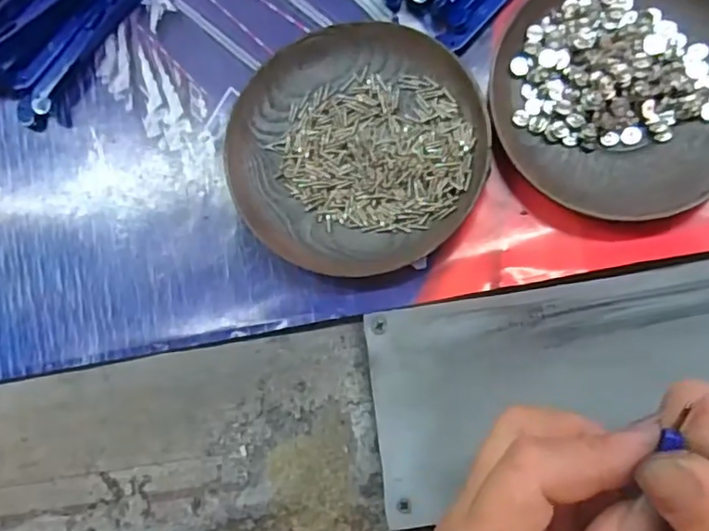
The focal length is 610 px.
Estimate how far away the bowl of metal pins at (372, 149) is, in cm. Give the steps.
Opposite edges: (223, 149), (491, 149)
True size ~ 12.4 cm
Apparent size = 491 - 223 = 268 px
Depth = focal length * true size / apparent size = 610 * 12.4 / 268 = 28.2 cm
